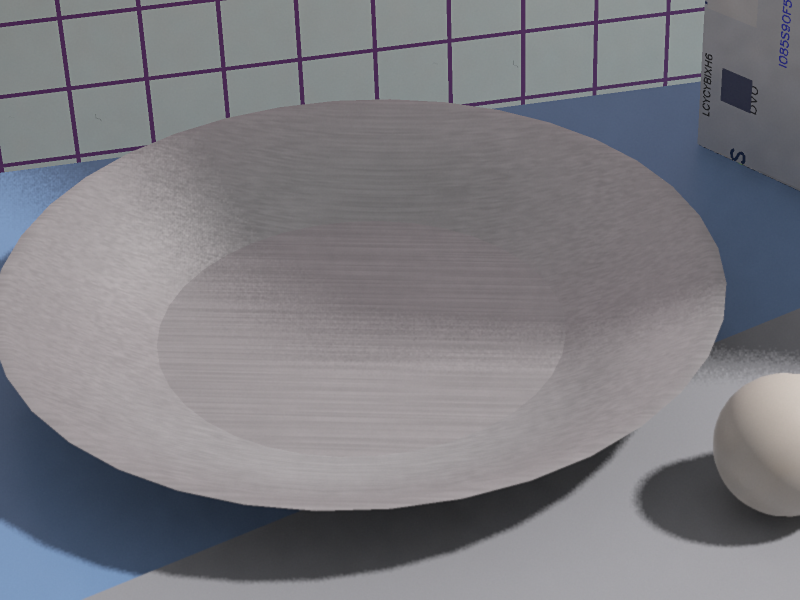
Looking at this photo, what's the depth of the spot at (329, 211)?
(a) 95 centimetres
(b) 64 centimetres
(b)
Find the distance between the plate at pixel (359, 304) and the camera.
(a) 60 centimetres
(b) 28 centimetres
(a)
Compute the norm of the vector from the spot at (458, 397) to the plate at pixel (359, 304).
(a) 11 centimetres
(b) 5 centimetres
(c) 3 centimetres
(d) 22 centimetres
(b)
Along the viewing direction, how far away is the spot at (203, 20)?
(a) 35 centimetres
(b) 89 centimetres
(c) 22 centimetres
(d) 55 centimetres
(b)
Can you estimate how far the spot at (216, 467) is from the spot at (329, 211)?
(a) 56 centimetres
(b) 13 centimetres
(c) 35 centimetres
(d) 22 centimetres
(b)
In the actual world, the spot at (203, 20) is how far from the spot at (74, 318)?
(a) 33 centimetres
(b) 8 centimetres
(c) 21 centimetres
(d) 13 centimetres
(a)
